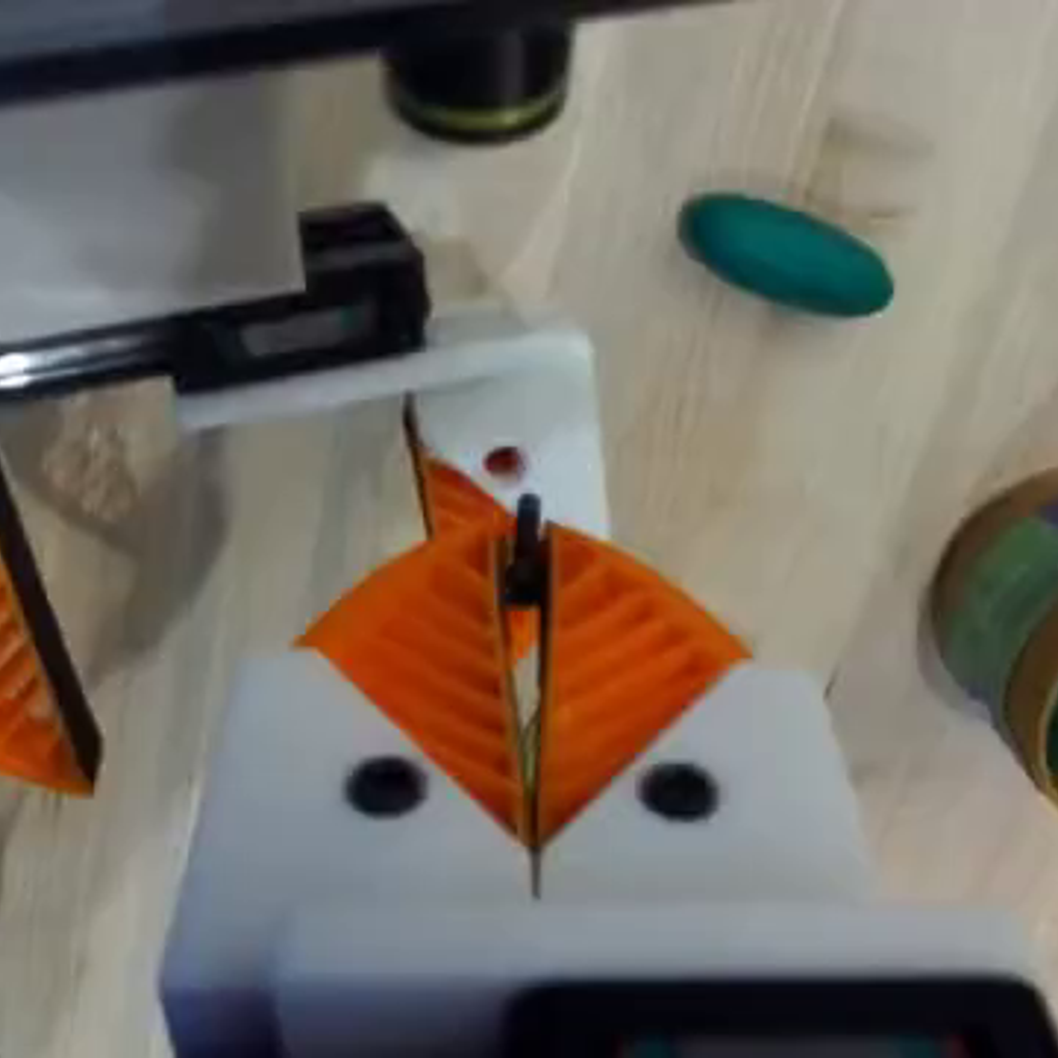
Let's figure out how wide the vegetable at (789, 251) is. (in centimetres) The width of the vegetable at (789, 251) is 3.4 cm.
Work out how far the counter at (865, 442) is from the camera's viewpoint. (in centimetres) The distance from the camera to the counter at (865, 442) is 46.4 cm.
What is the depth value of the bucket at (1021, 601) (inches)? From the viewpoint of this photo, the bucket at (1021, 601) is 17.1 in away.
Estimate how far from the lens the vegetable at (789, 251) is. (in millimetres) Measured from the camera, the vegetable at (789, 251) is 396 mm away.
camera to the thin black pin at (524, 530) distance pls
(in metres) The z-distance from the camera to the thin black pin at (524, 530) is 0.190 m.
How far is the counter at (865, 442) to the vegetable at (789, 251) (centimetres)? The counter at (865, 442) and the vegetable at (789, 251) sit about 10.7 cm from each other.
